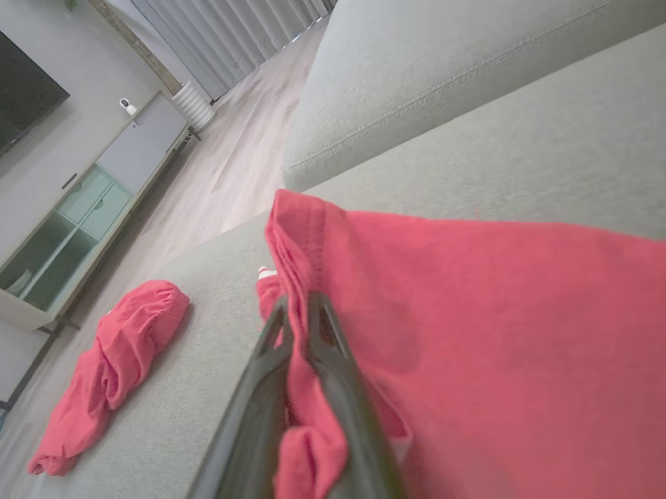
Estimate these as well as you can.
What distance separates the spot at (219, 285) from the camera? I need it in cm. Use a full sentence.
From the viewpoint of this photo, the spot at (219, 285) is 35.2 centimeters away.
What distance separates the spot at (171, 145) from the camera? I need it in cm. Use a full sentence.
From the viewpoint of this photo, the spot at (171, 145) is 268.3 centimeters away.
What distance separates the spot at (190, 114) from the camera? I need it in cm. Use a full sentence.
From the viewpoint of this photo, the spot at (190, 114) is 309.3 centimeters away.
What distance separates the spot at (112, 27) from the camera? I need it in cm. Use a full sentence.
From the viewpoint of this photo, the spot at (112, 27) is 285.3 centimeters away.
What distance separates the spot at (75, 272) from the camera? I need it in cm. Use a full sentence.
From the viewpoint of this photo, the spot at (75, 272) is 186.0 centimeters away.
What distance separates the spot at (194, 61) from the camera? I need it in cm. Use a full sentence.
From the viewpoint of this photo, the spot at (194, 61) is 361.2 centimeters away.
